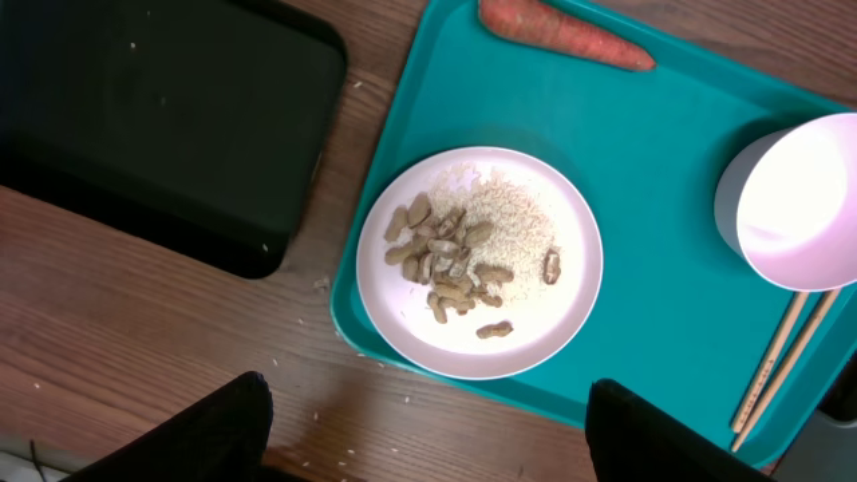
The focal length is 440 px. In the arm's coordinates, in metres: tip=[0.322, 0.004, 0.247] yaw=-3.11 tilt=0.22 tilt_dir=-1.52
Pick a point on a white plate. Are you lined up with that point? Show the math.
White plate: at (442, 347)
Going straight down, the gripper lands at: (431, 211)
Error right in the picture ≈ 0.010 m
Error up in the picture ≈ -0.116 m
Picture right, in the arm's axes = (cos(yaw), sin(yaw)) = (cos(-3.11), sin(-3.11)) = (-1.000, -0.032)
Picture up, in the arm's axes = (-sin(yaw), cos(yaw)) = (0.032, -1.000)
Move = error right × picture right + error up × picture up = 0.010 × (-1.000, -0.032) + (-0.116) × (0.032, -1.000) = (-0.014, 0.116) m
New position = tip + move = (0.322, 0.004) + (-0.014, 0.116) = (0.308, 0.120) m
Distance to move = √((-0.014)² + 0.116²) = 0.117 m
Lined up (within 0.02 m)? 0.117 ≥ 0.02, so no
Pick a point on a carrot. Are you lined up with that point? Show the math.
Carrot: at (522, 20)
Going straight down, the gripper lands at: (431, 211)
Error right in the picture ≈ 0.058 m
Error up in the picture ≈ 0.128 m
Picture right, in the arm's axes = (cos(yaw), sin(yaw)) = (cos(-3.11), sin(-3.11)) = (-1.000, -0.032)
Picture up, in the arm's axes = (-sin(yaw), cos(yaw)) = (0.032, -1.000)
Move = error right × picture right + error up × picture up = 0.058 × (-1.000, -0.032) + 0.128 × (0.032, -1.000) = (-0.054, -0.130) m
New position = tip + move = (0.322, 0.004) + (-0.054, -0.130) = (0.268, -0.126) m
Distance to move = √((-0.054)² + (-0.130)²) = 0.141 m
Lined up (within 0.02 m)? 0.141 ≥ 0.02, so no
